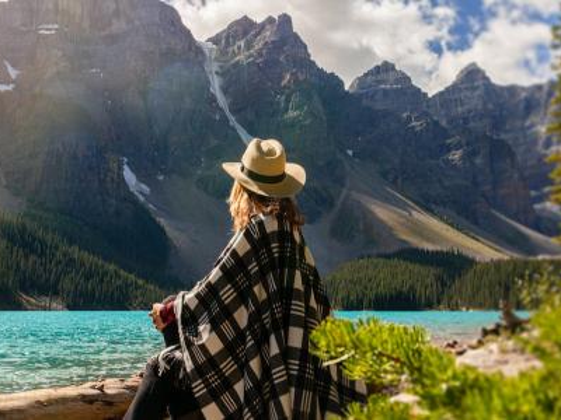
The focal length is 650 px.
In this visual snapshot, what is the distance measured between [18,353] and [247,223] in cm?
2358

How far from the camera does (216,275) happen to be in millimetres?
4542

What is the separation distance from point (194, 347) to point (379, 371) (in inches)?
142

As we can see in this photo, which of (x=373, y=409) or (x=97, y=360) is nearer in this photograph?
(x=373, y=409)

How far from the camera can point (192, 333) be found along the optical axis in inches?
181

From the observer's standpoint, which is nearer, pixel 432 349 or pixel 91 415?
pixel 432 349

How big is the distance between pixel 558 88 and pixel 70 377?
48.5 feet

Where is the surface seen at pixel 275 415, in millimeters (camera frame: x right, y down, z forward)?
(-35, 1375, 4343)

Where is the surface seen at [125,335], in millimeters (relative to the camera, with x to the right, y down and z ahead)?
(-9846, 7973, 40584)

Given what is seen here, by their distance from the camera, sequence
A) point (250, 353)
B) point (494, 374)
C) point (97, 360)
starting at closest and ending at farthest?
point (494, 374)
point (250, 353)
point (97, 360)

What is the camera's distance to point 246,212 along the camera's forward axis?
15.6ft

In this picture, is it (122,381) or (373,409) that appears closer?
(373,409)

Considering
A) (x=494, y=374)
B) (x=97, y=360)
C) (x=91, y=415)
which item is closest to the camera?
(x=494, y=374)

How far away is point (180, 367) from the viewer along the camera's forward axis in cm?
467

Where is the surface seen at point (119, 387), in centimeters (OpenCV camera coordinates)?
(-197, 218, 783)

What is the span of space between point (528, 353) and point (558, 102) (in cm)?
1704

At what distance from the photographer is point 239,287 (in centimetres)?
456

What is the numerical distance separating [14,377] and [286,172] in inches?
557

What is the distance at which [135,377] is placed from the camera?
8128 millimetres

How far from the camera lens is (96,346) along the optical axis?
1195 inches

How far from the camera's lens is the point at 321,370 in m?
4.56

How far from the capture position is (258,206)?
188 inches

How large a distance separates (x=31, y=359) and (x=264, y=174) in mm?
20648
